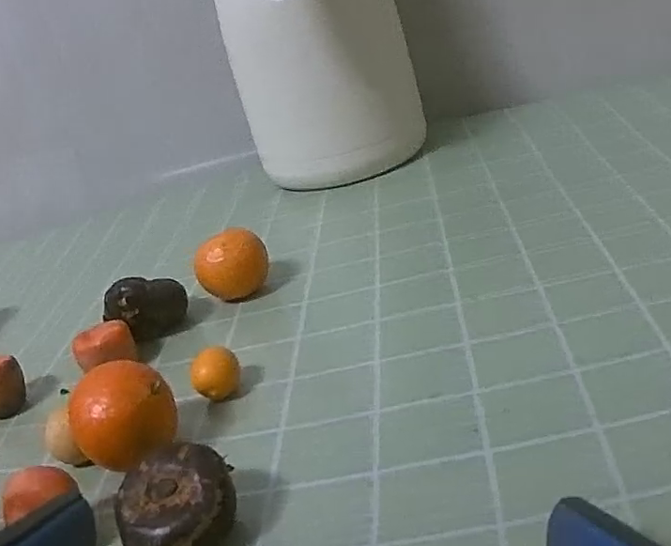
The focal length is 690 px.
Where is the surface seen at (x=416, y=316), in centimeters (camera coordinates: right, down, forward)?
(3.5, 1.8, 30.1)

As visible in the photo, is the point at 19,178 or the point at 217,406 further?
the point at 19,178

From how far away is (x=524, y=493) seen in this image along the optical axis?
0.628 feet

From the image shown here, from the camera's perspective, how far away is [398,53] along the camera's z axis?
47.4 cm

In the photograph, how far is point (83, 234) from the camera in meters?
0.568

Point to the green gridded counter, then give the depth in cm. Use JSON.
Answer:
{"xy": [623, 310], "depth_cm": 26.0}

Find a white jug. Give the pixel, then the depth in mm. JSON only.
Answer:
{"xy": [309, 19], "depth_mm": 435}

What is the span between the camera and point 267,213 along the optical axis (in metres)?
0.476

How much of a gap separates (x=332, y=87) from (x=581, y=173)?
17.0 centimetres

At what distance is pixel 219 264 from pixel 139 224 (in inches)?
8.78

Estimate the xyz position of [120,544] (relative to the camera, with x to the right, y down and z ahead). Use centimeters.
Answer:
(-7.2, 9.0, 21.4)

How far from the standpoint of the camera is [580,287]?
0.938 ft

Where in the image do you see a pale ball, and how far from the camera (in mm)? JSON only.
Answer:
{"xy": [62, 434], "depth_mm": 254}

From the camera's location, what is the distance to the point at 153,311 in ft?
1.109

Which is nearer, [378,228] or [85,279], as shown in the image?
[378,228]

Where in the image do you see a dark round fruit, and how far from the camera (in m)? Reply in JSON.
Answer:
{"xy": [175, 509], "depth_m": 0.193}

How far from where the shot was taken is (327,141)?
0.471m

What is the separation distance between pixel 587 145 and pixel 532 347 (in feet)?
0.762

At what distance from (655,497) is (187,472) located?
137 millimetres

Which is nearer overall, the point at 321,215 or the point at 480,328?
the point at 480,328

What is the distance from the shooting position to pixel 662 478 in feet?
0.584
